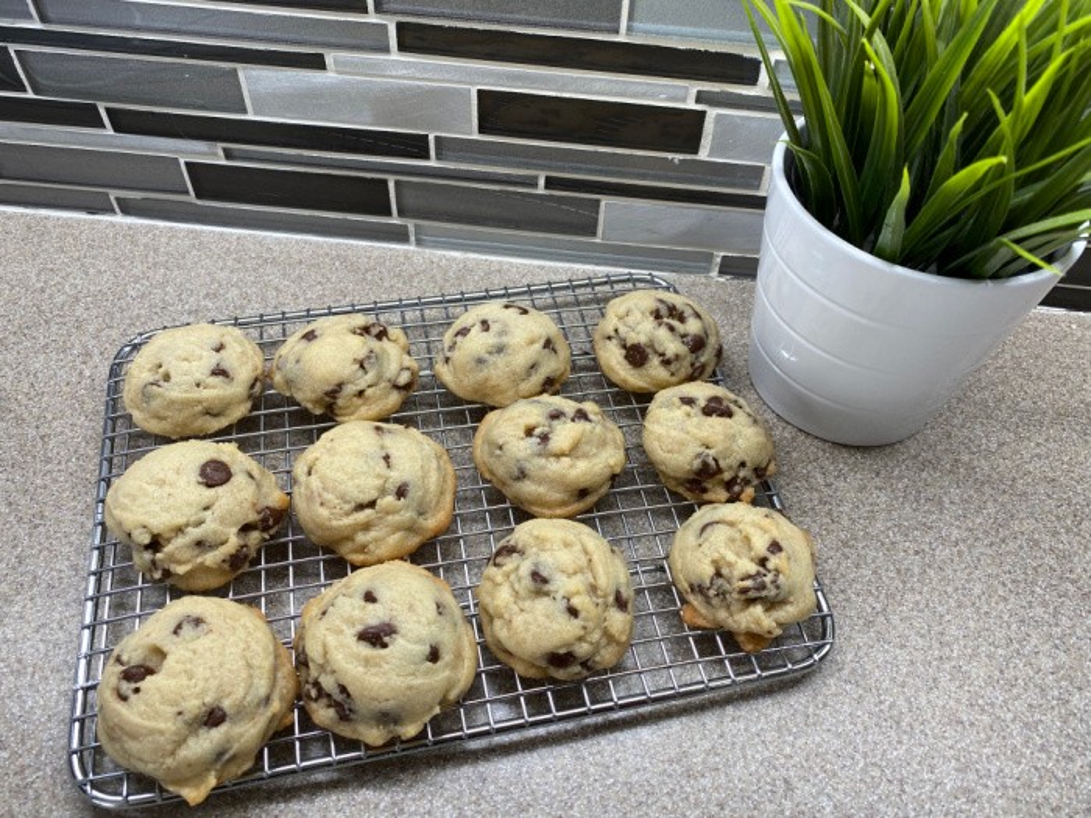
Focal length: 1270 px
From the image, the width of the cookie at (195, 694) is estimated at 7.8 centimeters.
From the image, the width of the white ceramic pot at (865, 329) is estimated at 10.7 centimeters.
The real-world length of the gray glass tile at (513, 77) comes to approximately 17.7 centimeters.
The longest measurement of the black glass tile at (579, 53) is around 17.6 centimeters.
